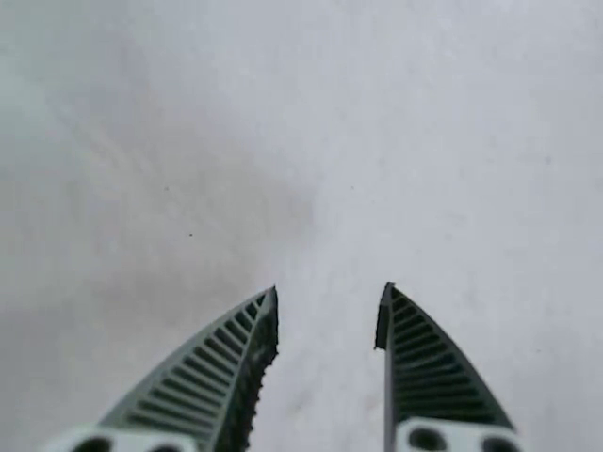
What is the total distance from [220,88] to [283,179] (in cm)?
4.4

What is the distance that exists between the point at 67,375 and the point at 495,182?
0.181m

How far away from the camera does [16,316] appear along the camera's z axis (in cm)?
13.9

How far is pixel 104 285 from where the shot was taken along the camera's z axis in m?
0.147

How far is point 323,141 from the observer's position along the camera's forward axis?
0.173 meters

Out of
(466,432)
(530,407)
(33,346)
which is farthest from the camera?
(530,407)

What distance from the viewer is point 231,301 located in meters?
0.154

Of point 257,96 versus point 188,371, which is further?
point 257,96

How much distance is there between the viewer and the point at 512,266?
0.181 meters

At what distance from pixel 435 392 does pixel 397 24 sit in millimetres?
163

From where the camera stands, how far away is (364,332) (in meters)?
0.162

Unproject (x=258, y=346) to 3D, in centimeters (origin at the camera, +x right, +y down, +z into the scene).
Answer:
(-1.1, 2.9, 10.5)

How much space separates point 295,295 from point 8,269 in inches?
3.82

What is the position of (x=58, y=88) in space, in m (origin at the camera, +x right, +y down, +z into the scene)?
(-0.088, -0.051, 0.155)

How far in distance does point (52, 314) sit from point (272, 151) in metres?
0.096

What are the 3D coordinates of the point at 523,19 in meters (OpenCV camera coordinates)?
(0.108, -0.102, 0.207)

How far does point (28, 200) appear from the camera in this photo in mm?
146

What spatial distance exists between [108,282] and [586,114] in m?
0.223

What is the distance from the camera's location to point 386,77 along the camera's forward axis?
0.185 metres

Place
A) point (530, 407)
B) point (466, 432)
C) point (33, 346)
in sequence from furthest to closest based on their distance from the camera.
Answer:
point (530, 407) > point (33, 346) > point (466, 432)

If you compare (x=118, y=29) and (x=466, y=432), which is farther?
(x=118, y=29)

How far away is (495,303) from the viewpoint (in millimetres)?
176

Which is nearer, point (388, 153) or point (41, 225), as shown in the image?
point (41, 225)
